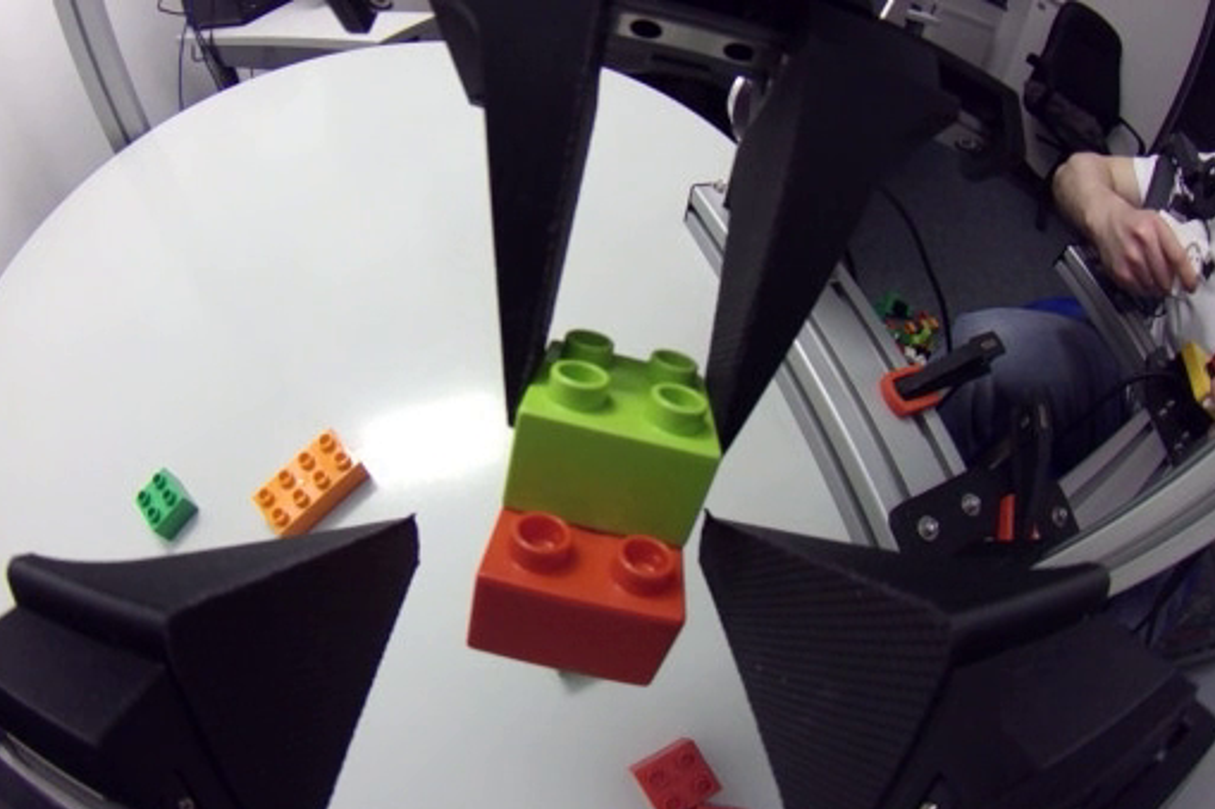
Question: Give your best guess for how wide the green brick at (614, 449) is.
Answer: 3.0cm.

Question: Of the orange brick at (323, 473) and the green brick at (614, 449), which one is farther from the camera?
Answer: The orange brick.

